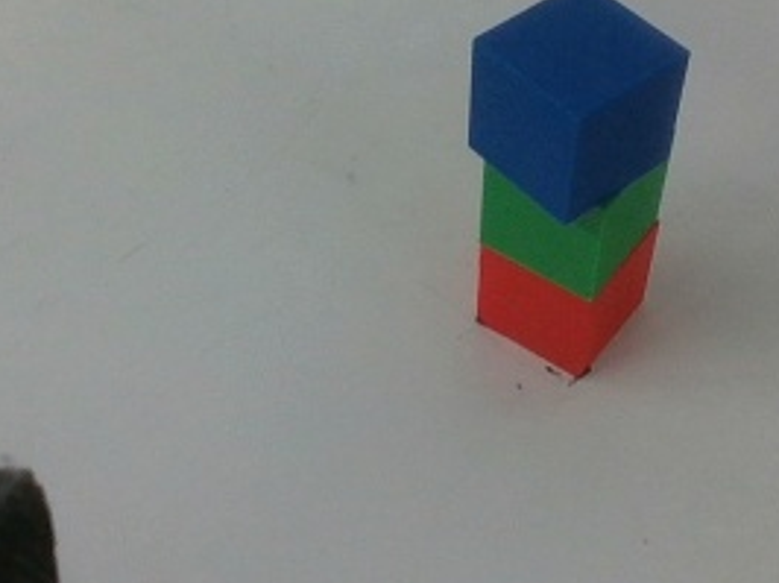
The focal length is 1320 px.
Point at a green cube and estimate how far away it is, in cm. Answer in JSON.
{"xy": [575, 250], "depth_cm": 46.7}
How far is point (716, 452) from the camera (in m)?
0.498
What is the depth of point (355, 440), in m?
0.501
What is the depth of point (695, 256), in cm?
56.3
